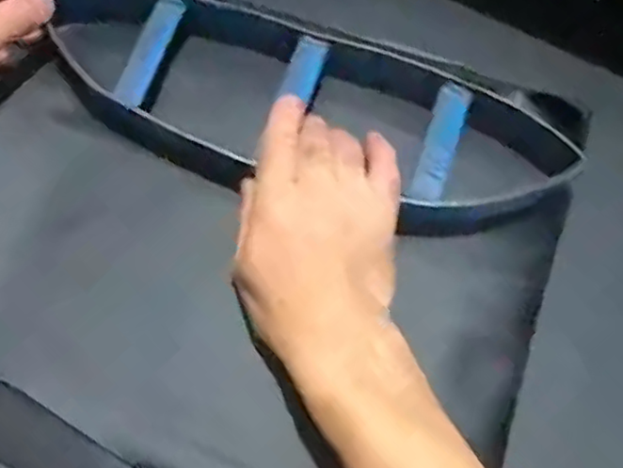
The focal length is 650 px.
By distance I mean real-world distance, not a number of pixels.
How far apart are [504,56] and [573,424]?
0.256 meters

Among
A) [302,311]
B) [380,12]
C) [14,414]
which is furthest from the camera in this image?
[380,12]

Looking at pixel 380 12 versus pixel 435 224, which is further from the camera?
pixel 380 12

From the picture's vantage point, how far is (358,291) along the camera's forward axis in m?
0.329

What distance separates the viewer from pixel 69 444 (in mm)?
364

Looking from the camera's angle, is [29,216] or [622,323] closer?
[29,216]

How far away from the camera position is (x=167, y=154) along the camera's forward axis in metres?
0.401

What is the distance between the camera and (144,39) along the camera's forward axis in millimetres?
418

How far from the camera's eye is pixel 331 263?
33.2 cm

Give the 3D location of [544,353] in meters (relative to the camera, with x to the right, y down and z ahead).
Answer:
(0.150, 0.076, 0.436)

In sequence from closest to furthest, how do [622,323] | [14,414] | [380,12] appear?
[14,414] → [622,323] → [380,12]

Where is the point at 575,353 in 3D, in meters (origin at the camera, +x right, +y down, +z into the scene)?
(0.168, 0.075, 0.430)

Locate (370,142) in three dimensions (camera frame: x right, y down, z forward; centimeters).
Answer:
(3.5, -5.5, 38.9)

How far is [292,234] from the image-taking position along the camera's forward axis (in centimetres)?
33.5

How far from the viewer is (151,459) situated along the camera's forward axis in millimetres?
366

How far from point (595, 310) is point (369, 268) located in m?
0.183

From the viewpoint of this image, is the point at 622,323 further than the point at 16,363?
Yes

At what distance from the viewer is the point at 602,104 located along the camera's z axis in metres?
0.446

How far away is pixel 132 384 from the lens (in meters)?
0.375

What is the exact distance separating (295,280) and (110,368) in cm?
12.7

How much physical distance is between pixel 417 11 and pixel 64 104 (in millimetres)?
270

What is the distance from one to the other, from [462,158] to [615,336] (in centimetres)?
15.2

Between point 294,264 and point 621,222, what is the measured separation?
0.237 m
